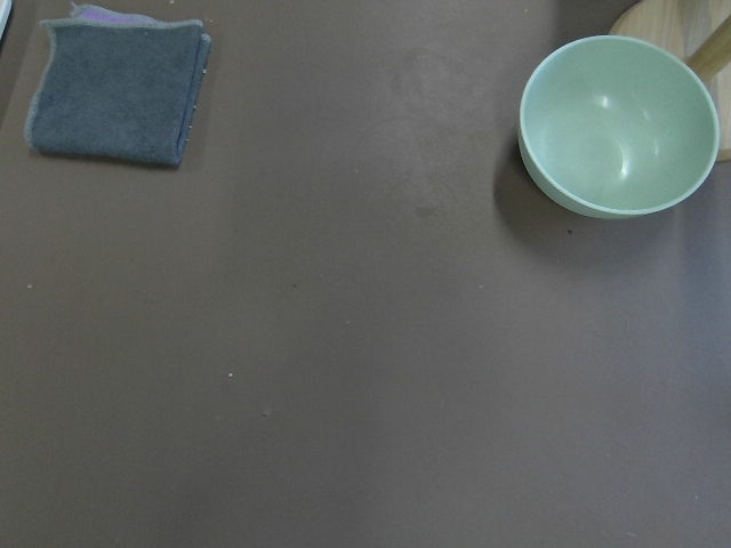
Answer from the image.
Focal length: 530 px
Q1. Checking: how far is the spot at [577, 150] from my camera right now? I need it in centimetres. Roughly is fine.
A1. The spot at [577, 150] lies at roughly 40cm from the camera.

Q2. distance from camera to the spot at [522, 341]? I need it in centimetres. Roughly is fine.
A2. From where the picture was taken, the spot at [522, 341] is about 38cm away.

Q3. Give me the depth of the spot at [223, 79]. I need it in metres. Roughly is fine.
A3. Relative to the camera, the spot at [223, 79] sits at a depth of 0.43m.

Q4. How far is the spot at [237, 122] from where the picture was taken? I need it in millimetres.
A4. Looking through the camera, the spot at [237, 122] is about 424mm away.

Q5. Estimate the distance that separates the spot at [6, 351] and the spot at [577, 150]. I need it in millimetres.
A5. The Euclidean distance from the spot at [6, 351] to the spot at [577, 150] measures 451mm.

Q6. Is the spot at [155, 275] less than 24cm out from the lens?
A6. Nope.

